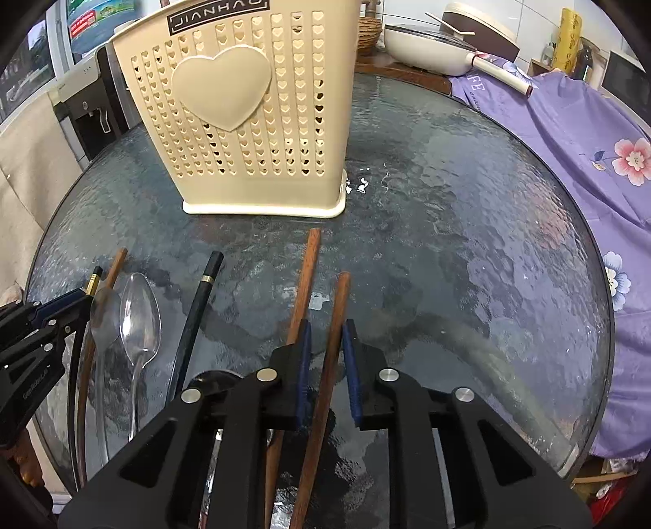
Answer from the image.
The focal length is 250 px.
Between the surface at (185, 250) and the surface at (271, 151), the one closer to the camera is the surface at (271, 151).
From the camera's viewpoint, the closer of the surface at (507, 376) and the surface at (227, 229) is the surface at (507, 376).
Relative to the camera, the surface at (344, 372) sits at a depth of 120 mm.
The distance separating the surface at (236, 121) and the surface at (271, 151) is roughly 29 mm.
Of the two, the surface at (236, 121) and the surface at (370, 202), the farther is the surface at (370, 202).
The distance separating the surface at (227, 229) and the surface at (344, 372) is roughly 128 mm.
